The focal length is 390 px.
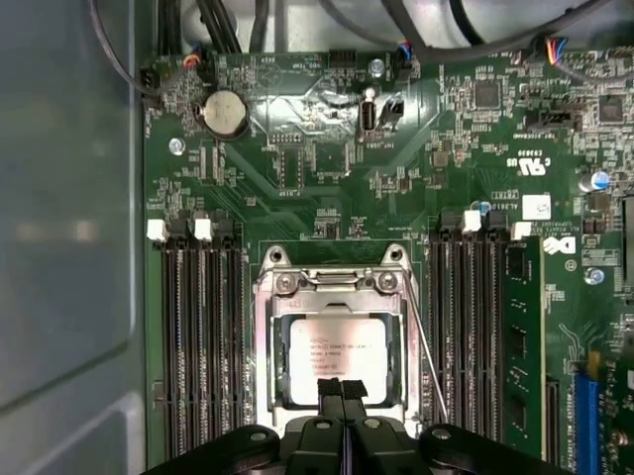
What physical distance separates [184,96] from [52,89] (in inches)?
2.55

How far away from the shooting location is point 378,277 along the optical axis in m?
0.177

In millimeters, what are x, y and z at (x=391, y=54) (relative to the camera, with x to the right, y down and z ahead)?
(35, -88, 182)

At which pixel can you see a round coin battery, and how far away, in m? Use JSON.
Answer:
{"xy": [225, 112], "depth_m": 0.178}

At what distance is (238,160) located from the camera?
184 mm

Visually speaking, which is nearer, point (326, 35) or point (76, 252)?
point (76, 252)

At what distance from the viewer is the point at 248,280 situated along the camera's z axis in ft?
0.598

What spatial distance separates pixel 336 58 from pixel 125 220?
0.121 meters

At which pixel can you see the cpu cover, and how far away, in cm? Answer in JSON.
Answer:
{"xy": [337, 289], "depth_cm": 17.6}

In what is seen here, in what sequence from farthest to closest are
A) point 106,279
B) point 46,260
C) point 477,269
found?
point 477,269 > point 106,279 > point 46,260

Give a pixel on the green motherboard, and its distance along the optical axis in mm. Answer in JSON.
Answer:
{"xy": [317, 169], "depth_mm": 183}

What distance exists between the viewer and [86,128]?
14.5cm

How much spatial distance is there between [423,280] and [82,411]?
147mm

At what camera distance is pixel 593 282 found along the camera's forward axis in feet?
0.590

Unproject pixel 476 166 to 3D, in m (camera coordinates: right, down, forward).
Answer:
(0.075, -0.035, 0.182)

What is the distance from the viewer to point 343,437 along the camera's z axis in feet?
0.353

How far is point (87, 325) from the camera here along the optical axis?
5.66 inches

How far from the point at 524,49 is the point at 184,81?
16.0 centimetres

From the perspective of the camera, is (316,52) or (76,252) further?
(316,52)

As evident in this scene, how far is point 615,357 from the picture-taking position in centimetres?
16.1
